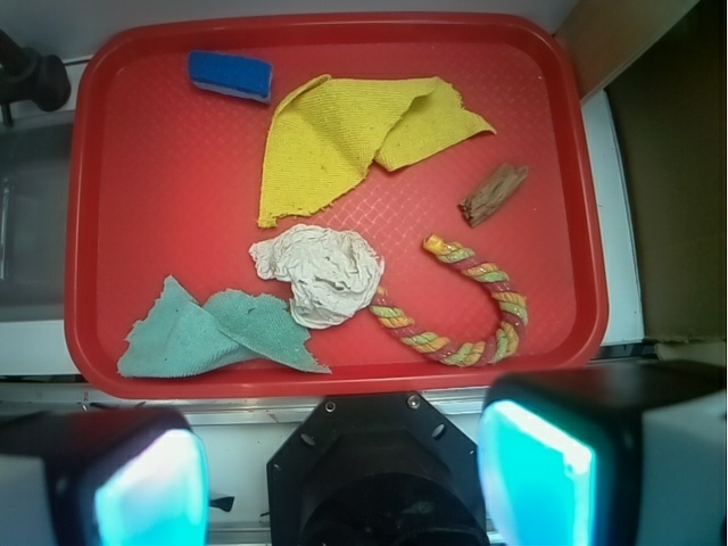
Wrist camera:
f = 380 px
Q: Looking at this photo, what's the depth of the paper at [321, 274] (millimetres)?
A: about 251 millimetres
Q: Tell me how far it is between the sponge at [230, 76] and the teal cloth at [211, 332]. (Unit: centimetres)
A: about 20.2 centimetres
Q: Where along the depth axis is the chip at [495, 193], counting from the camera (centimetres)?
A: about 29.0 centimetres
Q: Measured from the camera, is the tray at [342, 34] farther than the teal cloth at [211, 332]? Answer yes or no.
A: yes
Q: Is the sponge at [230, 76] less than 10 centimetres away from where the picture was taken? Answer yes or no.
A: no
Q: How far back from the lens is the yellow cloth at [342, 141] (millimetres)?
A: about 290 millimetres
